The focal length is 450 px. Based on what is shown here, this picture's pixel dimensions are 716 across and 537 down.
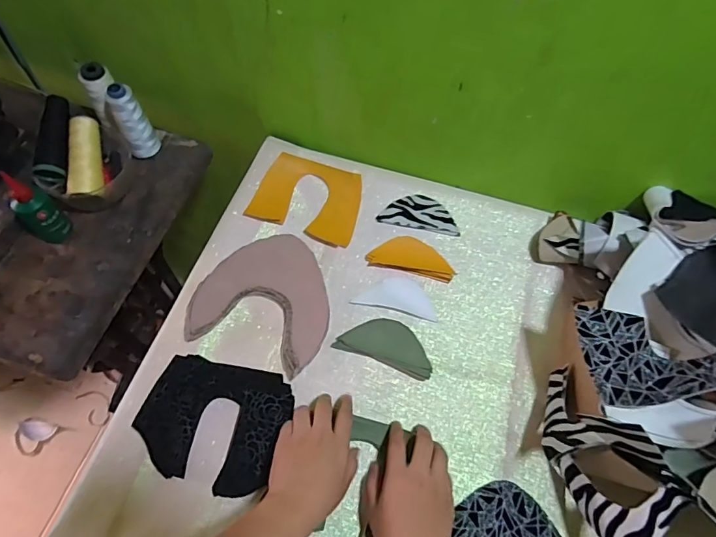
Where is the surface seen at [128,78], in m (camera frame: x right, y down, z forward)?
(-0.357, -0.295, 0.702)

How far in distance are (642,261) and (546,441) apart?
201mm

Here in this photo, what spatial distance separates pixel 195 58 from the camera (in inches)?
24.75

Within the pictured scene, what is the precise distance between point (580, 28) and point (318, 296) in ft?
1.324

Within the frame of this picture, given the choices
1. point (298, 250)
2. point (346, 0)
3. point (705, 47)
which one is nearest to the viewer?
point (705, 47)

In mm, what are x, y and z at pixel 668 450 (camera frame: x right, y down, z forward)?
(270, 159, 398)

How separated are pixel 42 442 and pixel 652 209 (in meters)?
1.373

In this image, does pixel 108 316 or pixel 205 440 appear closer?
pixel 205 440

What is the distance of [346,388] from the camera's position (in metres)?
0.539

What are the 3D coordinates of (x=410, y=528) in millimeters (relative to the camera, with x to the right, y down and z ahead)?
(47, 234, 408)

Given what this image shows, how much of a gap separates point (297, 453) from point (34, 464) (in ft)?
3.435

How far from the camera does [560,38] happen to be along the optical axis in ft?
1.488

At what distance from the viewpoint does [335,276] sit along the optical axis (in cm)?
60.0

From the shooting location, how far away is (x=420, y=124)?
60.3cm

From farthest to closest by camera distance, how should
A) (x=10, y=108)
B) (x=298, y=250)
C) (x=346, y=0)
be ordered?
1. (x=10, y=108)
2. (x=298, y=250)
3. (x=346, y=0)

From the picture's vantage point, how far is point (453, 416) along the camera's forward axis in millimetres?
527

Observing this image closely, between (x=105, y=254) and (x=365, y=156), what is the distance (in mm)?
390

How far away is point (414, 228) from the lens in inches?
25.23

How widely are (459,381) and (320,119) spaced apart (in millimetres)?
406

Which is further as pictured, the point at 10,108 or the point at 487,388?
the point at 10,108

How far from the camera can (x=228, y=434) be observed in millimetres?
502

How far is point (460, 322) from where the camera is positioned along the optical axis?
1.907 feet
